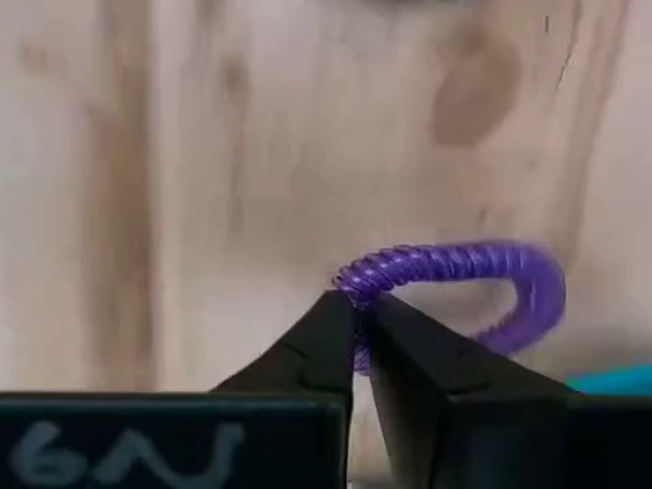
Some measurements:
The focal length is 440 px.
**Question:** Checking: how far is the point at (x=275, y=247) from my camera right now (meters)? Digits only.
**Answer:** 0.129

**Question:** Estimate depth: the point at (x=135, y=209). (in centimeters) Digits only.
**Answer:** 11.9

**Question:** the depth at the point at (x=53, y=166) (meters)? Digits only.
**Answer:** 0.112

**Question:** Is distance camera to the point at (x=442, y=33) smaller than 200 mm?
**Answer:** Yes.

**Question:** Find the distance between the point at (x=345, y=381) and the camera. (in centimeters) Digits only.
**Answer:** 6.1

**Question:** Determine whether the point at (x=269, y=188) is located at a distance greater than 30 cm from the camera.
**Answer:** No.

